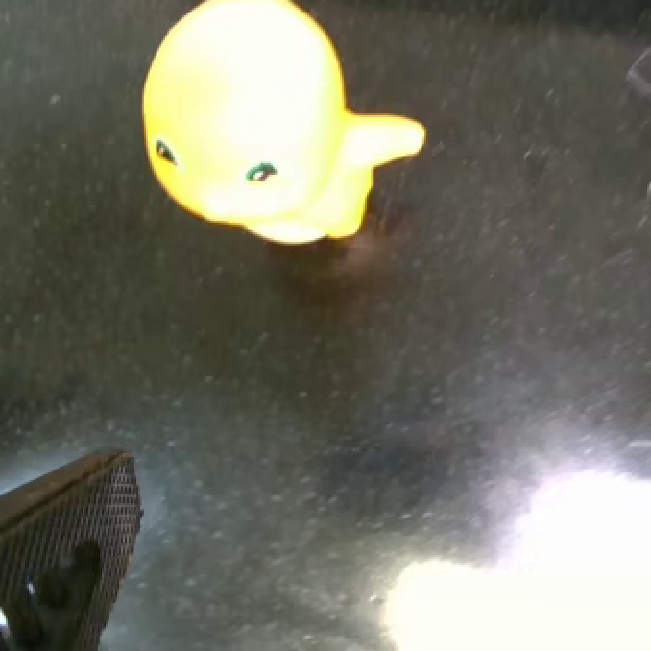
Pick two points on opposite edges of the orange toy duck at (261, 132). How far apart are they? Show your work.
Real span ≈ 6.6 cm
Edges: (186, 210), (337, 54)
Span in the image = √((337 − 186)² + (210 − 54)²) = 217 px
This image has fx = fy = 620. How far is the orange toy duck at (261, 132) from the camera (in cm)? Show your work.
Depth = focal length × real span ÷ span in the image = 620 × 6.6 ÷ 217 = 18.9 cm
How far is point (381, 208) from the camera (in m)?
0.302
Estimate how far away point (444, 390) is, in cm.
28.8
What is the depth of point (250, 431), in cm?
28.6
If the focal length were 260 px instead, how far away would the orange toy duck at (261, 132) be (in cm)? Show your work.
Depth = focal length × real span ÷ span in the image = 260 × 6.6 ÷ 217 = 7.9 cm
